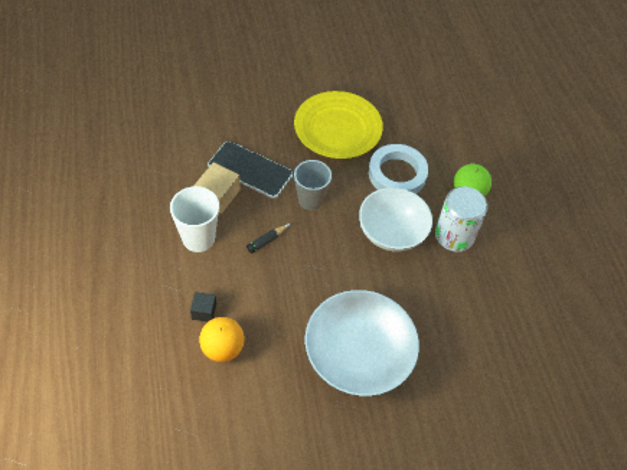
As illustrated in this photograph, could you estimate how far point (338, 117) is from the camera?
1.568 meters

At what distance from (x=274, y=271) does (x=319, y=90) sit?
45.5 cm

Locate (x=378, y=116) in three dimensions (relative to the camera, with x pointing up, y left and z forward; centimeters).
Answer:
(24.4, -13.3, 155.5)

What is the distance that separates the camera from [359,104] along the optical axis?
1576 mm

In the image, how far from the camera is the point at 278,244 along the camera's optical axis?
4.590 ft

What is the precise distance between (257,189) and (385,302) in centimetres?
33.9

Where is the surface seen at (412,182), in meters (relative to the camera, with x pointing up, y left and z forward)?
(0.101, -0.191, 1.462)

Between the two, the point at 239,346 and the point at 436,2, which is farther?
the point at 436,2

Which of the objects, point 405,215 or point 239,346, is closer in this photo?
point 239,346

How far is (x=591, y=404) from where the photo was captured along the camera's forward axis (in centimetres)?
126.6

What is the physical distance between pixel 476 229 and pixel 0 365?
835 mm

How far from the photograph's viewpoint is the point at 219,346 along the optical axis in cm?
122.1

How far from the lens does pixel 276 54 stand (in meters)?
1.664

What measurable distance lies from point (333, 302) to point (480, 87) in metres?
0.640

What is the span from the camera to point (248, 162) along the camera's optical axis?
4.880 ft

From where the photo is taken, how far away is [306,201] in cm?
141.3

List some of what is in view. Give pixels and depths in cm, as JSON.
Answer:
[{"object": "cup", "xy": [312, 179], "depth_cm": 144.2}, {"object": "bowl", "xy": [362, 342], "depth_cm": 129.8}, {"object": "cube", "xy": [203, 306], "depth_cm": 128.3}, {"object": "plate", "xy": [338, 124], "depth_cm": 155.7}]
